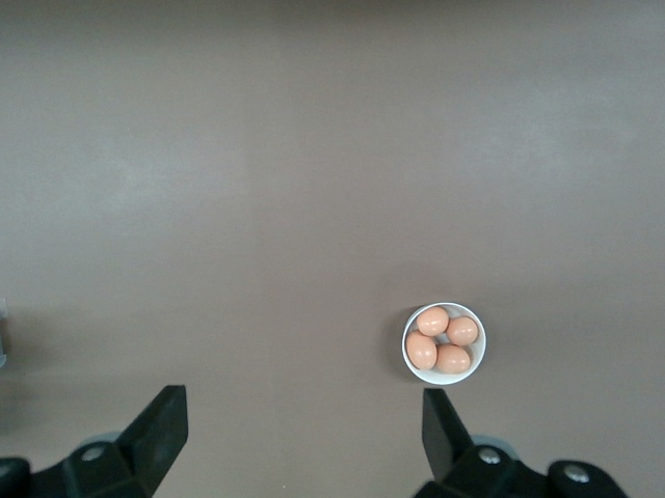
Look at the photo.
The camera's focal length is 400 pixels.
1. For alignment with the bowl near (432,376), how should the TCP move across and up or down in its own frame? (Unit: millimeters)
Go 152 millimeters to the right and 163 millimeters down.
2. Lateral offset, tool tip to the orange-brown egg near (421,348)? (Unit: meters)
About 0.134 meters to the right.
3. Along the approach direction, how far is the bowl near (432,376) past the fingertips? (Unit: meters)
Looks like 0.383 meters.
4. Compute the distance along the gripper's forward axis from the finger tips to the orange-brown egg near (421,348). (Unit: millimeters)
Still 381 millimeters.
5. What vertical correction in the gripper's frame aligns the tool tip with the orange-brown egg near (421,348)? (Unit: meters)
You'd move 0.121 meters down.
